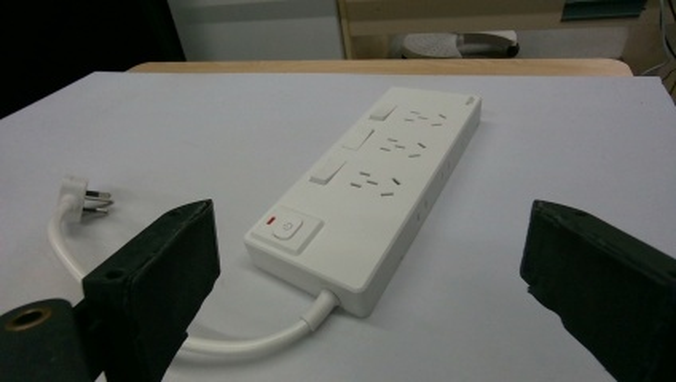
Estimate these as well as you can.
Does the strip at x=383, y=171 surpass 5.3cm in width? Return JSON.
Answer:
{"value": true}
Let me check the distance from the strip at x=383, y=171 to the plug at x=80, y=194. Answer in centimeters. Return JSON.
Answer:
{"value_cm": 23.5}
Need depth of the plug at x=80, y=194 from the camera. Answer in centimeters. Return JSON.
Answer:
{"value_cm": 26.9}
